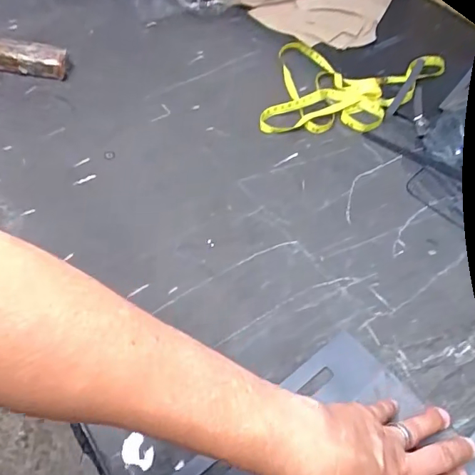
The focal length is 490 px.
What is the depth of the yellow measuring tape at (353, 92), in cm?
69.4
